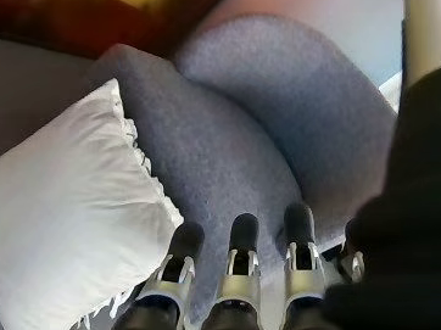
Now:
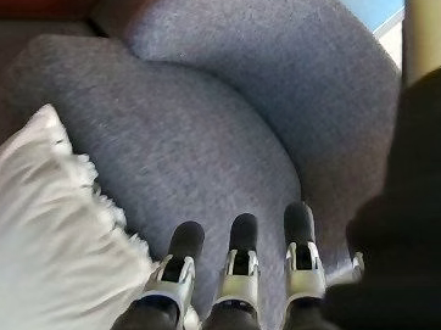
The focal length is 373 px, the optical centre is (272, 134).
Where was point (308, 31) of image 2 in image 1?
[320, 77]
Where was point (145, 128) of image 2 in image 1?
[177, 111]
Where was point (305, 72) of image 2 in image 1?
[315, 110]
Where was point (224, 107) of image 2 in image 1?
[243, 125]
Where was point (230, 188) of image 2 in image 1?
[235, 170]
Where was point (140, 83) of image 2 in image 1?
[179, 87]
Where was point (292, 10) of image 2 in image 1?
[307, 59]
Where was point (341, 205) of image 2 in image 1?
[329, 205]
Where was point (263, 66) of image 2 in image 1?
[280, 102]
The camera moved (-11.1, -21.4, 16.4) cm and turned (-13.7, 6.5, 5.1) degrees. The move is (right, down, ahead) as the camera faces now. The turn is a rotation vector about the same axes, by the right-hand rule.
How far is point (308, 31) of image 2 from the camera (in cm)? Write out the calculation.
Match in image 1: (320, 77)
Lens distortion: small
With the camera's turn undone = (320, 77) rotated by (13.7, -6.5, -5.1) degrees = (269, -21)
Parallax in y = -21 − 31 = -52 px
Pixels from centre = -21 − 134 = -155 px
Depth = (focal length × move down − pixels from centre × move ahead) / parallax = (373 × (-21.4) − (-155) × 16.4) / (-52) = (-7982.2 − (-2542)) / (-52) = -5440.2 / (-52) = 104.6 cm
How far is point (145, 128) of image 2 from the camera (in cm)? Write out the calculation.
Match in image 1: (177, 111)
Lens distortion: small
With the camera's turn undone = (177, 111) rotated by (13.7, -6.5, -5.1) degrees = (119, 27)
Parallax in y = 27 − 128 = -101 px
Pixels from centre = 27 − 134 = -107 px
Depth = (focal length × move down − pixels from centre × move ahead) / parallax = (373 × (-21.4) − (-107) × 16.4) / (-101) = (-7982.2 − (-1754.8)) / (-101) = -6227.4 / (-101) = 61.7 cm
